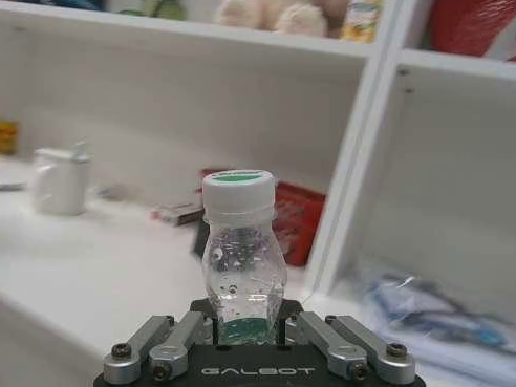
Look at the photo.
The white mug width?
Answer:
About 85 mm.
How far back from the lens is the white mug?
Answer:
About 670 mm.
